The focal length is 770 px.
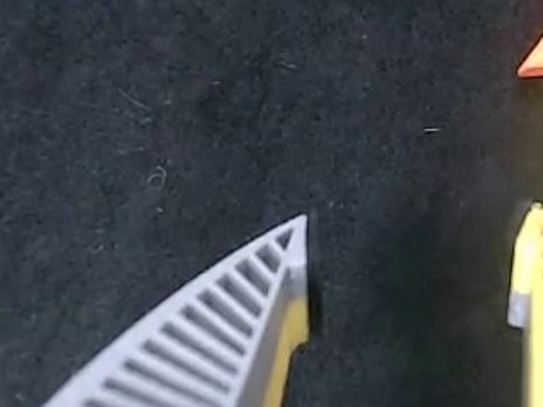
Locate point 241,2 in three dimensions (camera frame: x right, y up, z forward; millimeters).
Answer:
(-7, 48, 183)

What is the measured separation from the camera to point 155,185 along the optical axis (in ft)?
0.58

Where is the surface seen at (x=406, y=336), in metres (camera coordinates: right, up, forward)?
(0.030, -0.029, 0.172)

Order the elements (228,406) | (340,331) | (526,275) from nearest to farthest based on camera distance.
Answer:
(228,406) → (526,275) → (340,331)

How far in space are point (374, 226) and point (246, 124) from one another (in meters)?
0.04

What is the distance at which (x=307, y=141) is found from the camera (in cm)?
17.8

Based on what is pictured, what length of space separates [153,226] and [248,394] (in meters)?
0.08

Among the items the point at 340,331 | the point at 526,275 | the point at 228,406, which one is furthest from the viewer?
the point at 340,331

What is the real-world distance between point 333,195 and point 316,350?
34mm

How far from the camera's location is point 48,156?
18.0cm

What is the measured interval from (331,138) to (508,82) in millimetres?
45

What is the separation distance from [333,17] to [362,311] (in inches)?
2.72

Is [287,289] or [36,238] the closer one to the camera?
[287,289]

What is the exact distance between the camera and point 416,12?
18.1cm

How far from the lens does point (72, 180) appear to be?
17.9 cm

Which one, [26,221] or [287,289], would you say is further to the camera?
[26,221]

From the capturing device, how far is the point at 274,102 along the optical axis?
179 mm

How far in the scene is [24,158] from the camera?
0.590 ft

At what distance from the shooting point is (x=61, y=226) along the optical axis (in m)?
0.18

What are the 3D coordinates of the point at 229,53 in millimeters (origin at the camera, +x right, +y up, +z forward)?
(-10, 35, 182)

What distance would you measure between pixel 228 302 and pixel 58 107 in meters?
0.09

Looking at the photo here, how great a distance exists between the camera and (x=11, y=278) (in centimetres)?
17.6

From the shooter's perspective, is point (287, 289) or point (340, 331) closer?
point (287, 289)
